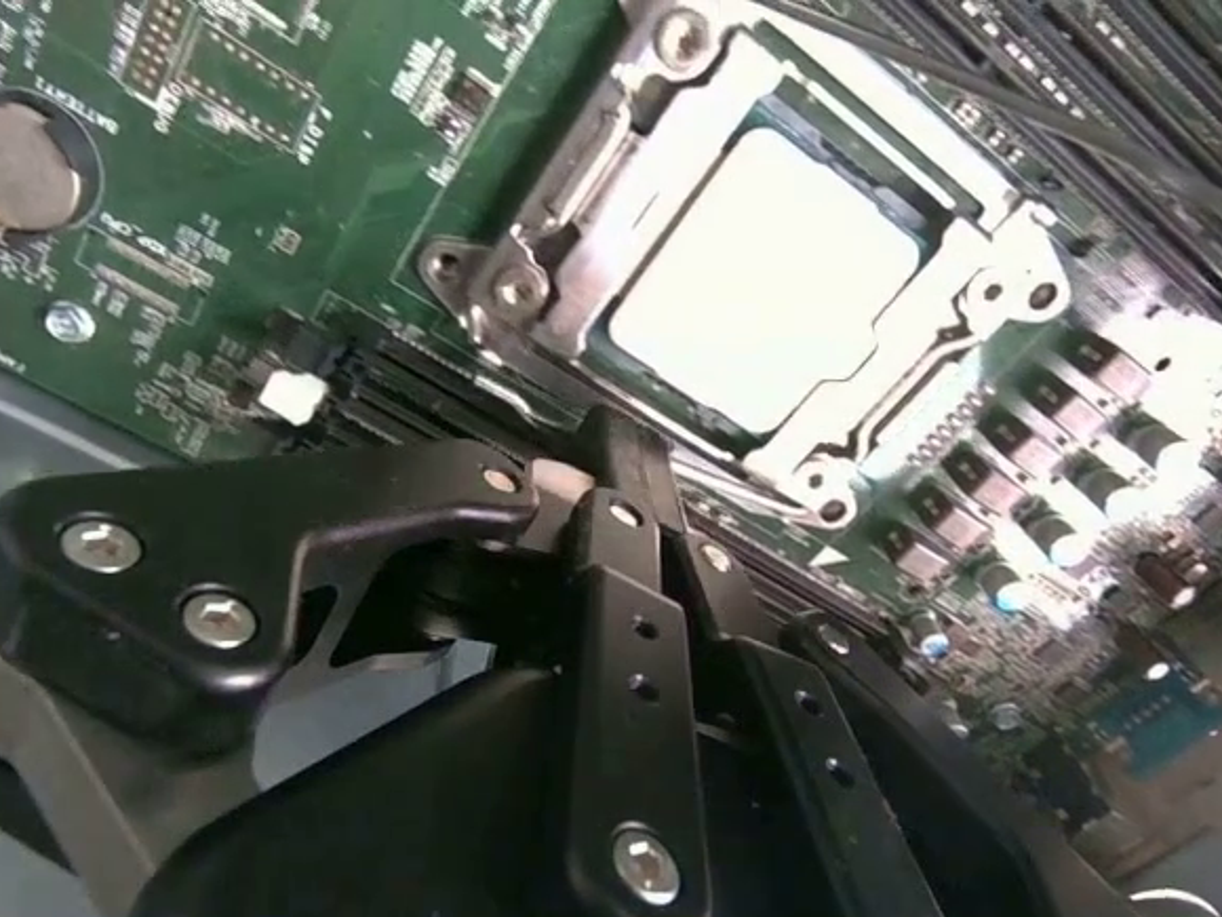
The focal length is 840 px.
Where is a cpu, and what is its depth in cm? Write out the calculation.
Pixel: (763, 260)
Edge pixels: (692, 398), (849, 183)
Size in pixels = √((849 - 692)² + (398 - 183)²) = 266 px
Physical size ≈ 4.4 cm
Depth = focal length × physical size / size in pixels = 840 × 4.4 / 266 = 13.9 cm
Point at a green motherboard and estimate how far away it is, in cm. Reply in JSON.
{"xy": [264, 188], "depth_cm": 14.2}
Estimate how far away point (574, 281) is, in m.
0.144
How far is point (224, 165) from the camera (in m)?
0.140
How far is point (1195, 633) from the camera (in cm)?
19.2
